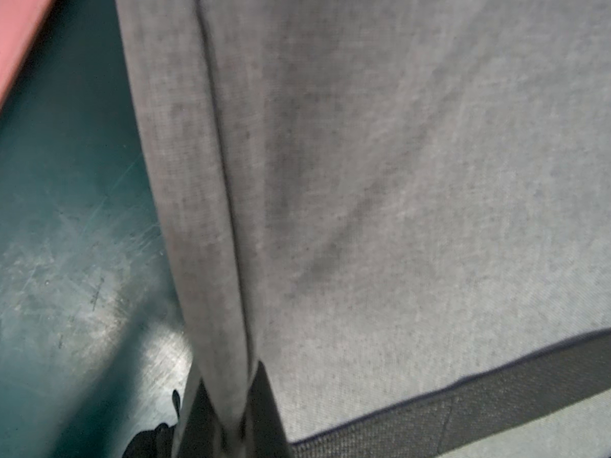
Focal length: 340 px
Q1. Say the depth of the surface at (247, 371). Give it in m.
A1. 0.087

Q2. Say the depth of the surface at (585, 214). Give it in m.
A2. 0.136

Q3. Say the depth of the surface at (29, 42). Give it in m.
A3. 0.096

